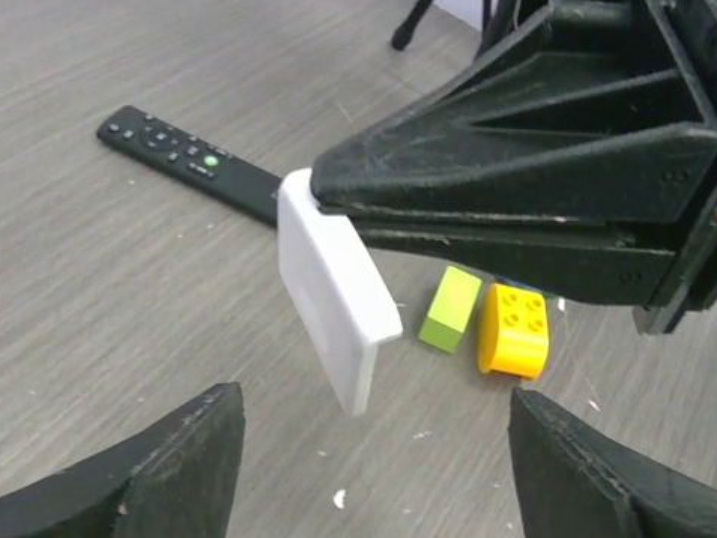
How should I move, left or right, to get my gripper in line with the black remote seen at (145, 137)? Left.
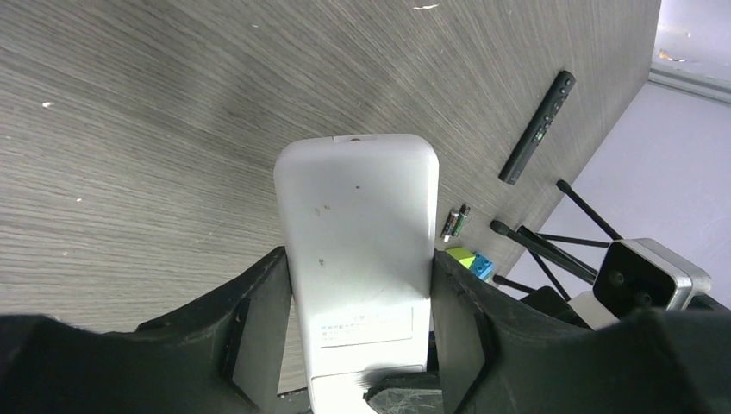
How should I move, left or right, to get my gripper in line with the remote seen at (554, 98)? Right.
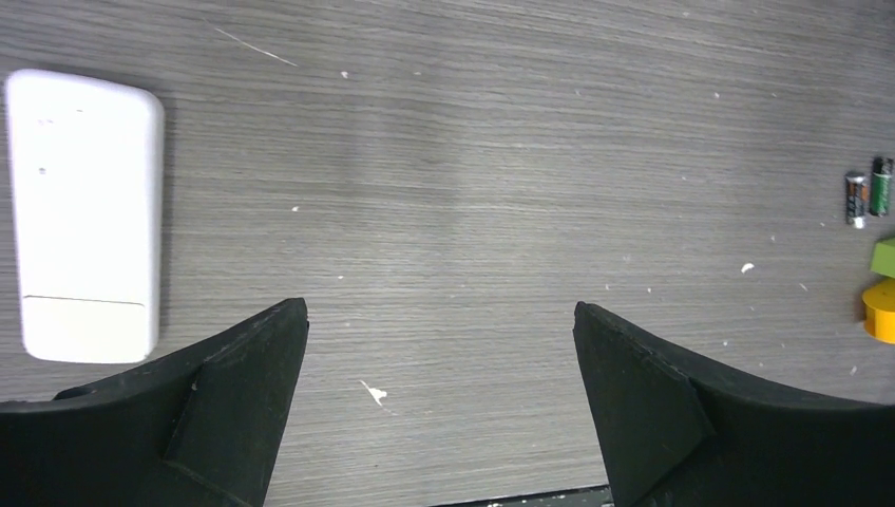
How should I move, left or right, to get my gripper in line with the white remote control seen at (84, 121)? Left.
